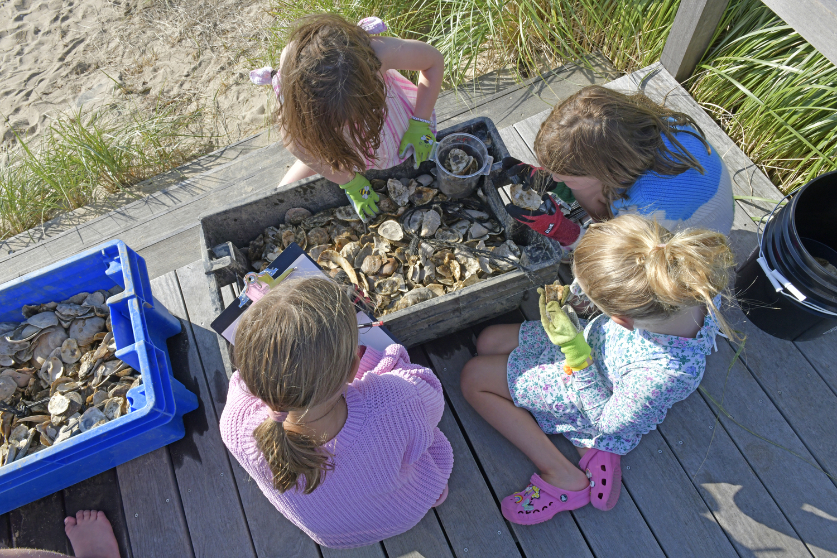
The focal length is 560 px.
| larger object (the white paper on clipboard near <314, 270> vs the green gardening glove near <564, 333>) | the white paper on clipboard |
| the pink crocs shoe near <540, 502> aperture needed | 9.4 cm |
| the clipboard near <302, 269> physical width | 21.8 cm |
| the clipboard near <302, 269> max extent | 32.2 cm |
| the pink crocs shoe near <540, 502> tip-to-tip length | 17.5 cm |
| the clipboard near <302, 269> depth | 109.1 cm |
